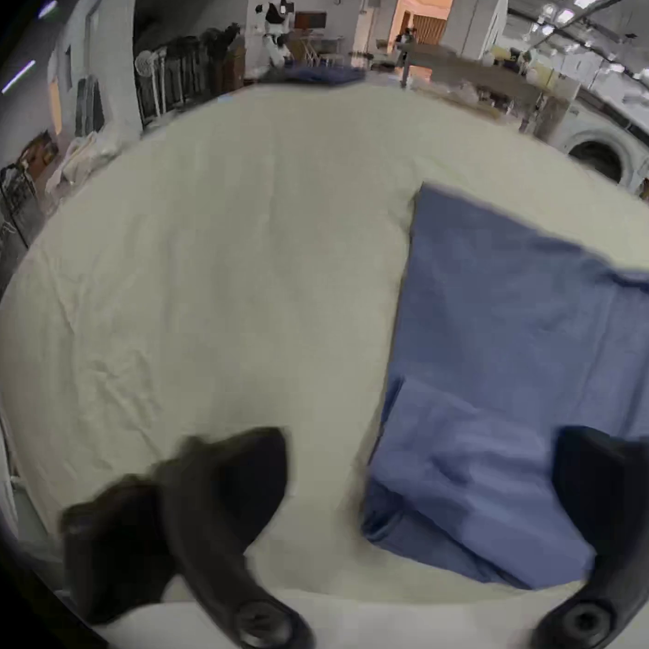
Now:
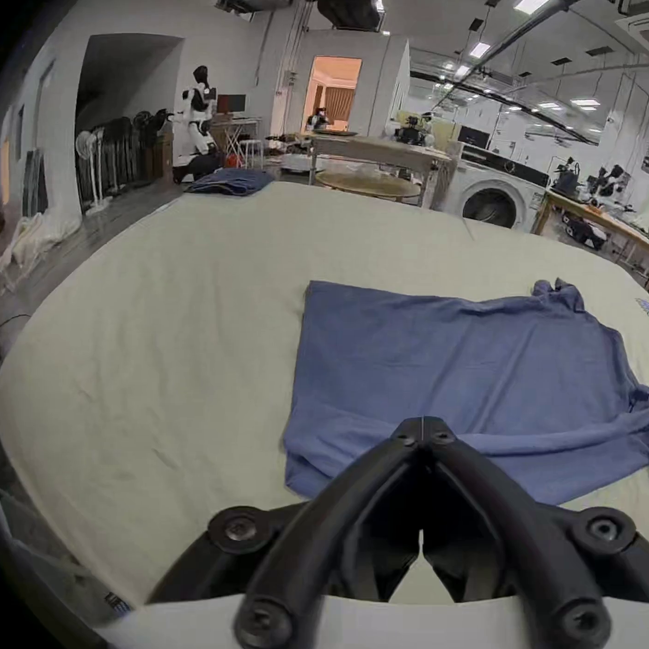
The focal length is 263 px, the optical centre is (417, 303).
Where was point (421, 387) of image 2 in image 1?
[572, 375]
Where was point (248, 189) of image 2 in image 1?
[335, 81]
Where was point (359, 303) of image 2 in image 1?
[491, 229]
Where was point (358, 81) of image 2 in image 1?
[452, 8]
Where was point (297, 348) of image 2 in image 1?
[401, 281]
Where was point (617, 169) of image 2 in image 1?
out of view
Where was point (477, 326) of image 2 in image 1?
[621, 299]
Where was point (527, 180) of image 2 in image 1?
[640, 143]
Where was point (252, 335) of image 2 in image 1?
[327, 249]
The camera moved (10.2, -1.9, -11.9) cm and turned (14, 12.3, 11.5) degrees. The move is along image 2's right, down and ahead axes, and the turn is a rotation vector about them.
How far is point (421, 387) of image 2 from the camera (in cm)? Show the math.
In image 1: (572, 375)
Lens distortion: too large to triangulate
Depth ≈ 32.6 cm
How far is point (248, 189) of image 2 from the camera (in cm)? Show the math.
In image 1: (335, 81)
Lens distortion: too large to triangulate
Depth ≈ 66.1 cm
